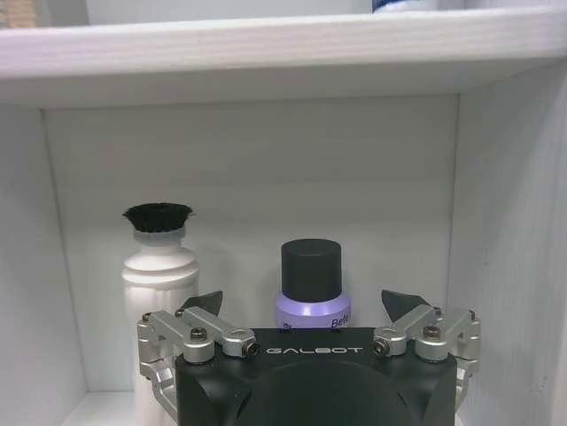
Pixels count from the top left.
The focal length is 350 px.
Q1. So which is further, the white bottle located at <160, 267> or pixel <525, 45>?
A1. white bottle located at <160, 267>

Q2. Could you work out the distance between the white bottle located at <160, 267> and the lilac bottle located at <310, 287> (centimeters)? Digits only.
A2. 7.7

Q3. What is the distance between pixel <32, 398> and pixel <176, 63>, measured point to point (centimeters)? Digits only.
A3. 20.7

